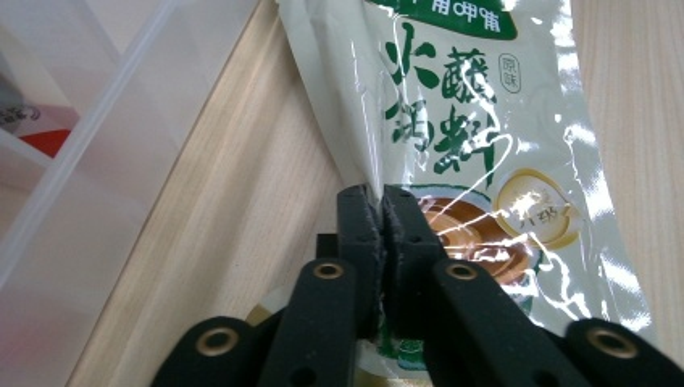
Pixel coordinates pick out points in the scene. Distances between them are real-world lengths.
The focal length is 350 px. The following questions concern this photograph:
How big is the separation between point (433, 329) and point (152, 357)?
8.1cm

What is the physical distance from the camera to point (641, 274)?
0.12 meters

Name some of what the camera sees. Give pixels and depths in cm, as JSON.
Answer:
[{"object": "pouch", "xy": [450, 120], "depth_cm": 13.0}]

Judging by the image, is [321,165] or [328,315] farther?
[321,165]

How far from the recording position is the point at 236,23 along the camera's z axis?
0.448ft

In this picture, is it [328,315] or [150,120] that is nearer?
[328,315]

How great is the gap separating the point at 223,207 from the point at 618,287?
0.450ft

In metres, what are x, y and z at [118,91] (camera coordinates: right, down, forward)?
(-0.050, -0.023, 0.077)

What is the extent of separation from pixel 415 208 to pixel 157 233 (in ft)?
0.27

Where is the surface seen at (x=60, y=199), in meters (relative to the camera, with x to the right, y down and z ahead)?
(-0.055, 0.001, 0.068)

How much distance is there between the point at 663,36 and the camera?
16.9 centimetres

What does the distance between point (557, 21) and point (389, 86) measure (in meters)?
0.10

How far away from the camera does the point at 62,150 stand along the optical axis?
0.07m

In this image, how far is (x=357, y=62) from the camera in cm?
10.1

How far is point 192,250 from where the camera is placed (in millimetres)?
112

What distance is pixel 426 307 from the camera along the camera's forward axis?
7.4 cm

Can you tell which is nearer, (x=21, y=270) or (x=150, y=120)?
(x=21, y=270)

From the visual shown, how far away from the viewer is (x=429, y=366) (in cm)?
7.3
